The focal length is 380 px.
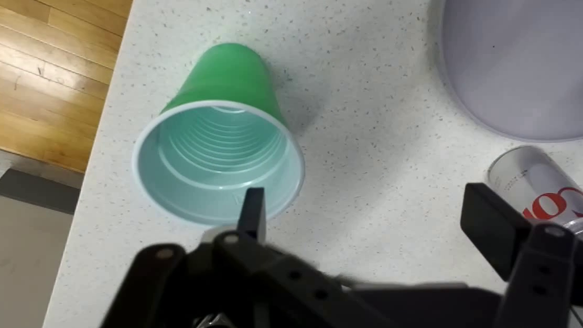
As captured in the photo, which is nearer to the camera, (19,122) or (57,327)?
(57,327)

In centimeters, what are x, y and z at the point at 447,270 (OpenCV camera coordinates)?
(20.0, 13.6, 49.1)

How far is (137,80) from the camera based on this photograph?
29.9cm

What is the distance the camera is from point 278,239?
43.1 cm

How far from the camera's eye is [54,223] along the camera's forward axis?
134.9cm

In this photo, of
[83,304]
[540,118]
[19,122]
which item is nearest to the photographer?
[540,118]

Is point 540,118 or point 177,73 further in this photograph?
point 540,118

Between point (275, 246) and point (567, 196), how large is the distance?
0.280 meters

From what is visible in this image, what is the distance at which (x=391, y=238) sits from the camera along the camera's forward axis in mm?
442

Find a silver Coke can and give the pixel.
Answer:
(546, 184)

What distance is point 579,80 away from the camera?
1.048 ft

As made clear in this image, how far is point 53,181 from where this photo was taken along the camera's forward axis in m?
1.455

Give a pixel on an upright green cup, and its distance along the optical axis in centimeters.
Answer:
[229,76], 21.8 centimeters

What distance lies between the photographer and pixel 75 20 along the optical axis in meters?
1.094

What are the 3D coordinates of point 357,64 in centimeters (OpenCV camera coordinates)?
(5.2, -7.9, 30.2)

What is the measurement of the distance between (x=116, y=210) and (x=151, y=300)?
12.97 inches

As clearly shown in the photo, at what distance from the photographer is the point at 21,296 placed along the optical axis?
3.746ft

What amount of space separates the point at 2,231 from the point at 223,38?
4.423 feet

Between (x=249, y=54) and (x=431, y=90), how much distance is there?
0.513ft
